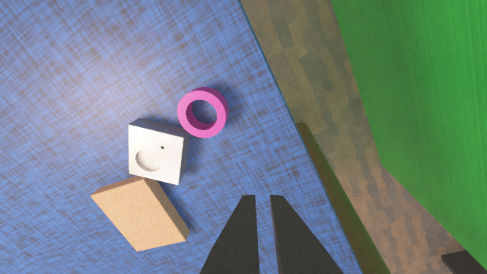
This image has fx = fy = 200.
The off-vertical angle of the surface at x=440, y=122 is 0 deg.
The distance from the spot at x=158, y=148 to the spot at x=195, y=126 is 4.8 centimeters.
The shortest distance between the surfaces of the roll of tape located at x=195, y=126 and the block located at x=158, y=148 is 0.7 centimeters.
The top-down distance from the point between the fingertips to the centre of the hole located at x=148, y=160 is 13.0 centimeters.
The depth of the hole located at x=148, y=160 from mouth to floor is 0.5 centimeters.
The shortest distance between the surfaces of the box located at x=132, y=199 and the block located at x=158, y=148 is 0.7 centimeters.
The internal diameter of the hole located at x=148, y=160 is 3.0 centimeters.
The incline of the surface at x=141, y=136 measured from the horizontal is 0 deg.
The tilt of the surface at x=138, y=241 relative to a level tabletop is 0 deg.
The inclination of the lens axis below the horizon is 65 deg.
